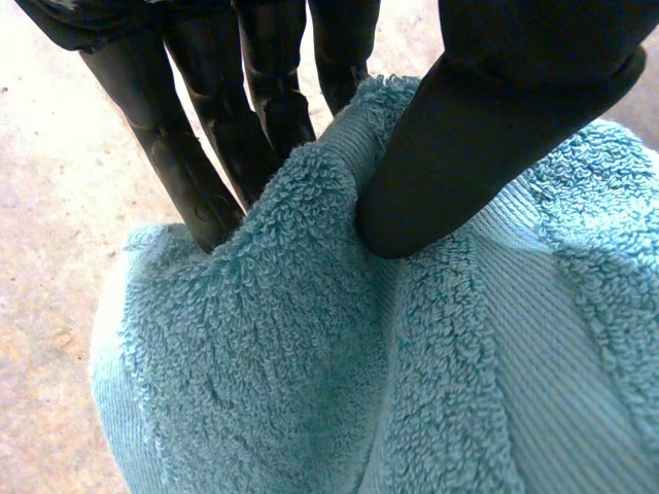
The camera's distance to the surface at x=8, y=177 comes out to 59.9 cm.
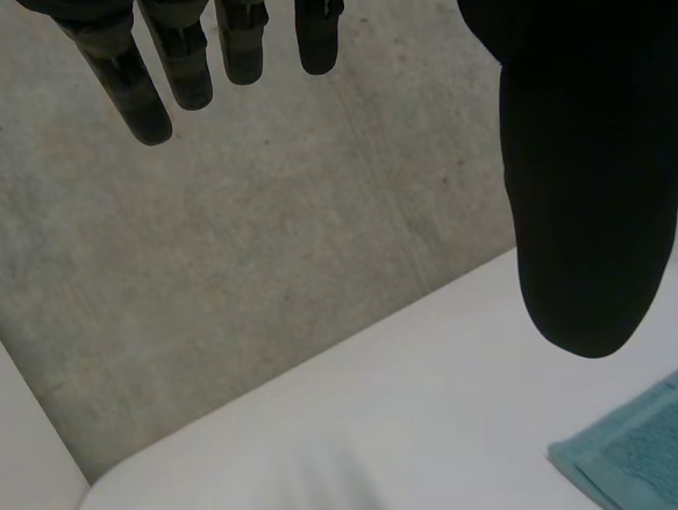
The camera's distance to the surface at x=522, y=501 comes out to 30.5 cm.
